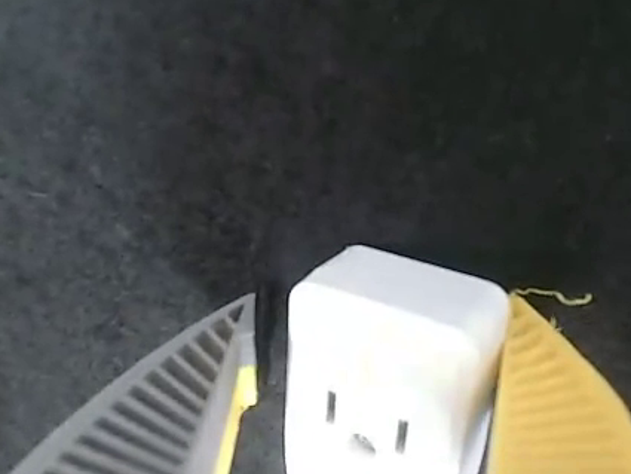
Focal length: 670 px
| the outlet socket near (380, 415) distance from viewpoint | 4.1in |
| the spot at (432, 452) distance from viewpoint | 4.1in |
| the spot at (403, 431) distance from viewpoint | 4.1in |
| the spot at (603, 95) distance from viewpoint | 4.1in |
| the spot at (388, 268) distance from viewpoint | 4.2in |
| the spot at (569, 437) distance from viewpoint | 3.6in |
